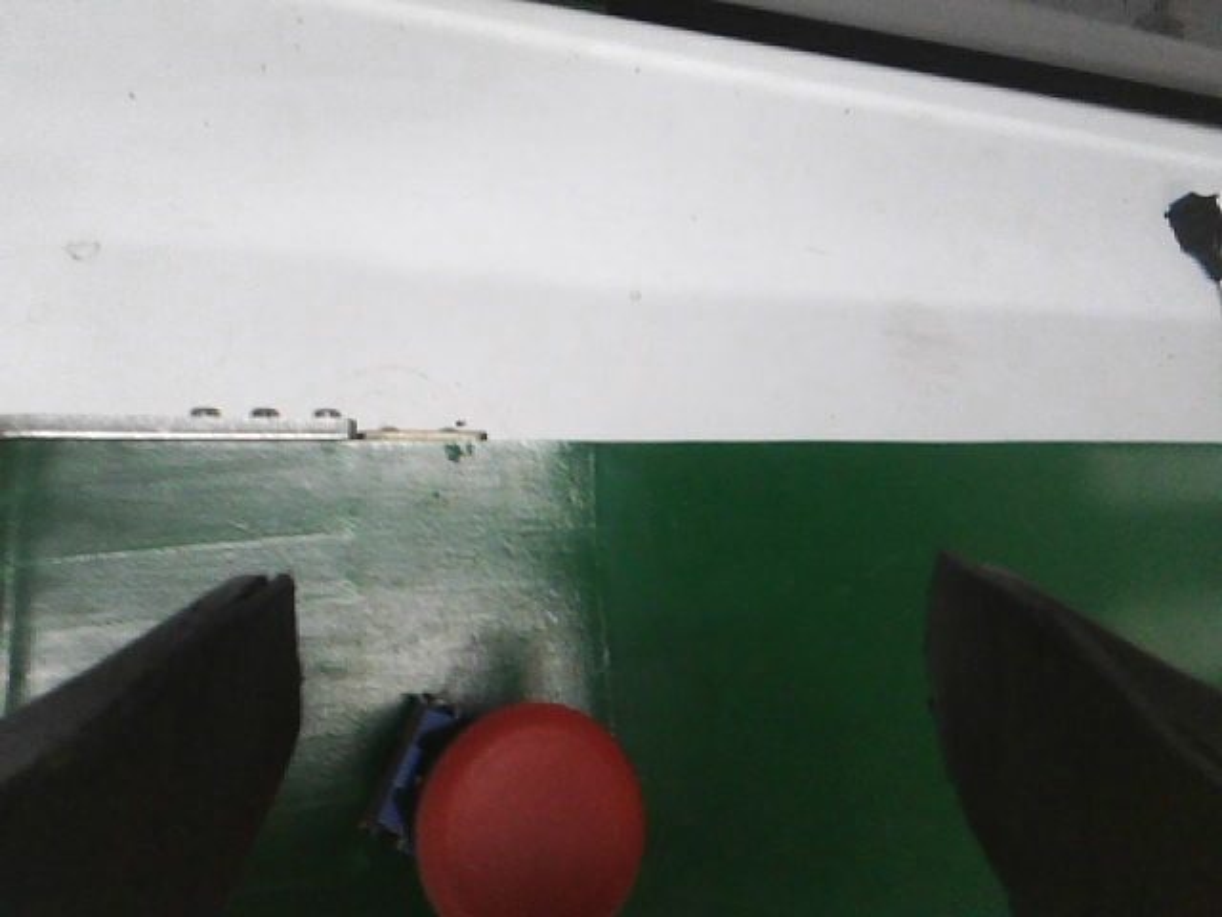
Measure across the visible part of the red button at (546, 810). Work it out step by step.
True size ≈ 4.1 cm
Endpoints: (419, 810), (642, 810)
Size in the image = 642 - 419 = 223 px
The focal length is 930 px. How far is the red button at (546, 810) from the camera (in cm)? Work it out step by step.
Distance = focal length * true size / size in the image = 930 * 4.1 / 223 = 17.1 cm
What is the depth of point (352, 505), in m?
0.227
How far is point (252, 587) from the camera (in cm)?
9.7
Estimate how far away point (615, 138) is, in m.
0.362
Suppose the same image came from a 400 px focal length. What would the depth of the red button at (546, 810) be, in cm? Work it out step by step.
Distance = focal length * true size / size in the image = 400 * 4.1 / 223 = 7.4 cm
